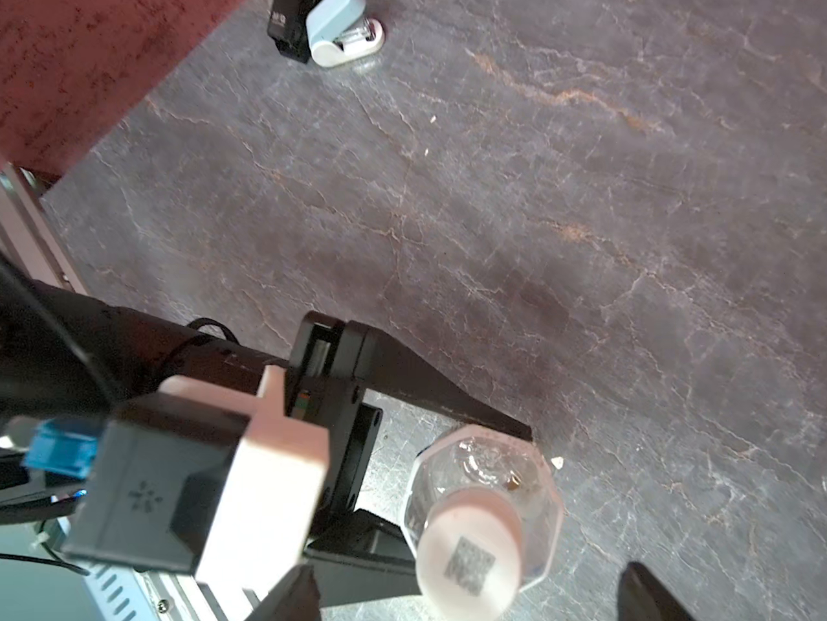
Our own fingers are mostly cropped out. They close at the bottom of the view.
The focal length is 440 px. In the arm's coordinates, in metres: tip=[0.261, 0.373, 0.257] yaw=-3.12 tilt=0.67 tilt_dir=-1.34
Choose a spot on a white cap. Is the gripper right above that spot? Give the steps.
White cap: pixel (471, 536)
Where the gripper would land: (477, 564)
Gap right in the picture ≈ -0.002 m
Gap up in the picture ≈ 0.007 m
Picture right, in the arm's axes = (cos(yaw), sin(yaw)) = (cos(-3.12), sin(-3.12)) = (-1.000, -0.022)
Picture up, in the arm's axes = (-sin(yaw), cos(yaw)) = (0.022, -1.000)
Move = gap right × picture right + gap up × picture up = -0.002 × (-1.000, -0.022) + 0.007 × (0.022, -1.000) = (0.002, -0.007) m
Target = tip + move = (0.261, 0.373) + (0.002, -0.007) = (0.263, 0.366) m
Length of the move = √(0.002² + (-0.007)²) = 0.007 m
Lined up (within 0.02 m)? 0.007 < 0.02, so yes
